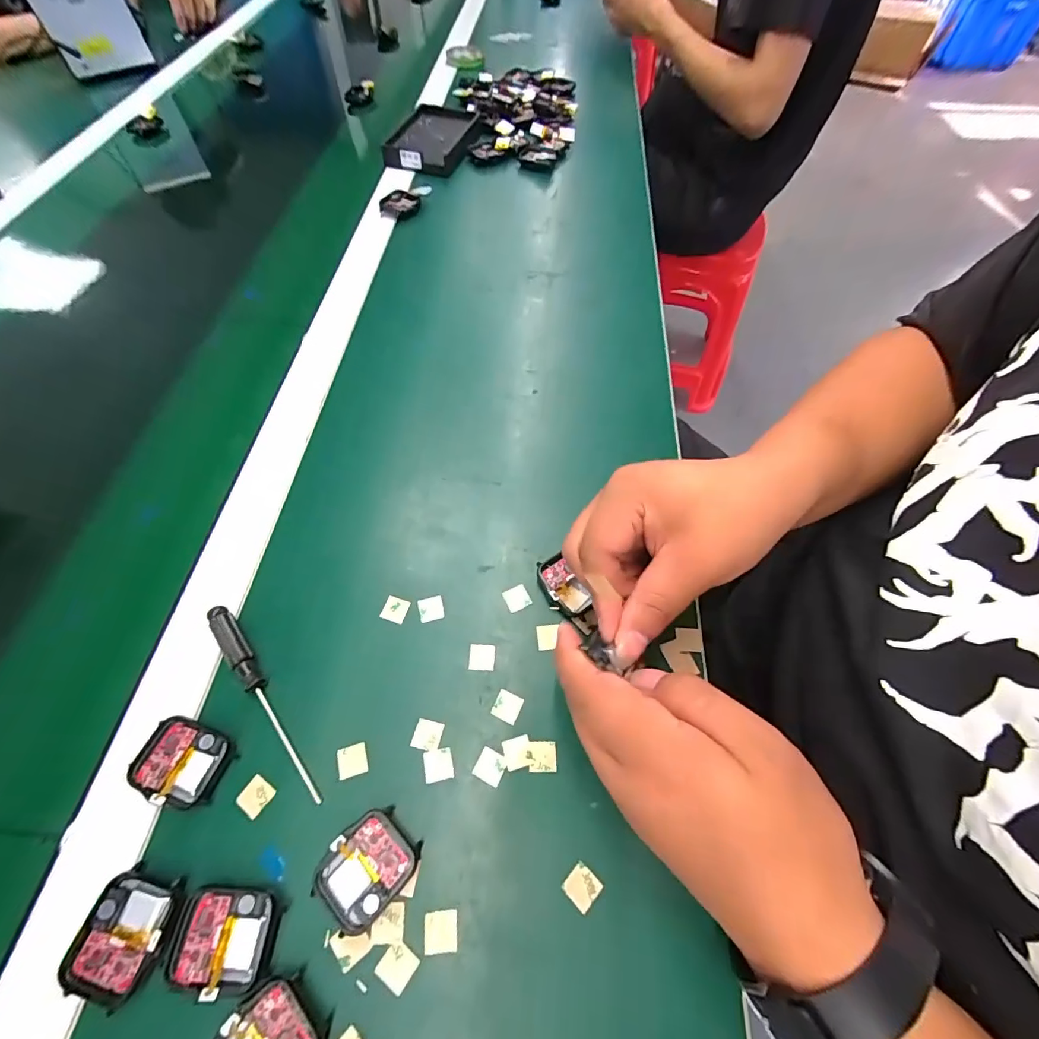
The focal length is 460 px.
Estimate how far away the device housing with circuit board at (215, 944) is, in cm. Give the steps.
Edges: (212, 886), (212, 1003)
Real span across the view ≈ 5.4 cm
Span in the image = 1003 - 886 = 117 px
Depth = focal length × real span / span in the image = 460 × 5.4 / 117 = 21.2 cm
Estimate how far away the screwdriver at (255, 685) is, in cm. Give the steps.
Edges: (217, 605), (318, 805)
Real span across the view ≈ 13.0 cm
Span in the image = √((318 - 217)² + (805 - 605)²) = 224 px
Depth = focal length × real span / span in the image = 460 × 13.0 / 224 = 26.7 cm
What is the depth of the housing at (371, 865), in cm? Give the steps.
Edges: (400, 828), (329, 910)
Real span across the view ≈ 5.4 cm
Span in the image = √((400 - 329)² + (910 - 828)²) = 108 px
Depth = focal length × real span / span in the image = 460 × 5.4 / 108 = 23.0 cm
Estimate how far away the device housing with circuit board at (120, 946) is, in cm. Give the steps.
Edges: (141, 865), (66, 996)
Real span across the view ≈ 7.0 cm
Span in the image = √((141 - 66)² + (996 - 865)²) = 151 px
Depth = focal length × real span / span in the image = 460 × 7.0 / 151 = 21.3 cm
